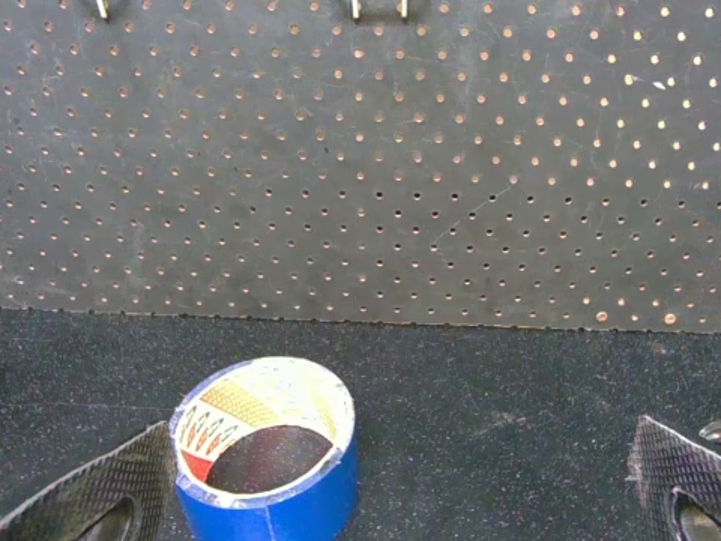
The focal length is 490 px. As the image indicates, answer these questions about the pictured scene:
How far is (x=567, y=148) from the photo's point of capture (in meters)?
0.305

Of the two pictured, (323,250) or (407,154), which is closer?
(407,154)

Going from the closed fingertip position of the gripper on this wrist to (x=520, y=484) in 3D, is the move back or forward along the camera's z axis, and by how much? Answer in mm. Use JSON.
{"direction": "forward", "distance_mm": 155}

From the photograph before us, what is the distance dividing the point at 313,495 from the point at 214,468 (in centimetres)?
8.7

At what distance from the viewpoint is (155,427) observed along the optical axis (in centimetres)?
9.4

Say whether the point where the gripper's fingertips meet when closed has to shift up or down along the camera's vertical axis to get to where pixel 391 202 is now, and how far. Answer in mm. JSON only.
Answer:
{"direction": "up", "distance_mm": 78}

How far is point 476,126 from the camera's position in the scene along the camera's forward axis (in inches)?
12.13

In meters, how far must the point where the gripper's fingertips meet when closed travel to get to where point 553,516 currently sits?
0.188

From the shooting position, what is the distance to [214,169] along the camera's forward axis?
34.7 cm

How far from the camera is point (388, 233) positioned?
349 millimetres

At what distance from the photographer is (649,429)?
8.7 centimetres

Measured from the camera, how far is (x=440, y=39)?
289 millimetres

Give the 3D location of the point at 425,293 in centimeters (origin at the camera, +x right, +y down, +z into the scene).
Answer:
(5.0, 1.7, 36.6)

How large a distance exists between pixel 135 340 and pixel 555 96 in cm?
33.9

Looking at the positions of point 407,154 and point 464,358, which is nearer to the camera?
point 407,154

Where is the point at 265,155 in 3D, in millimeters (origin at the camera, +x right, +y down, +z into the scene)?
(-63, -77, 337)

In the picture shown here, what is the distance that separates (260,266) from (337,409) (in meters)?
0.155

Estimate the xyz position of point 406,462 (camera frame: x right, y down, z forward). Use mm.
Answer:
(26, 107, 271)

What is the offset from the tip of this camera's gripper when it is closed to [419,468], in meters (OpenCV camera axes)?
(0.024, 0.077, 0.168)

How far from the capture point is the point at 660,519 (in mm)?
83

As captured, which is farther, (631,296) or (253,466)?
(631,296)

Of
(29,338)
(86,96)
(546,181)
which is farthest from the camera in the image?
(29,338)

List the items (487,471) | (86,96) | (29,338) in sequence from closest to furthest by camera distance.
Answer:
(487,471)
(86,96)
(29,338)

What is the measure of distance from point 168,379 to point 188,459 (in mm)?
105

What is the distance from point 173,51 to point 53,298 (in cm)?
22.8

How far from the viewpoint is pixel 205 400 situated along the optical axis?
0.259 metres

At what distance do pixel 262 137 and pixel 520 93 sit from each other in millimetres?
168
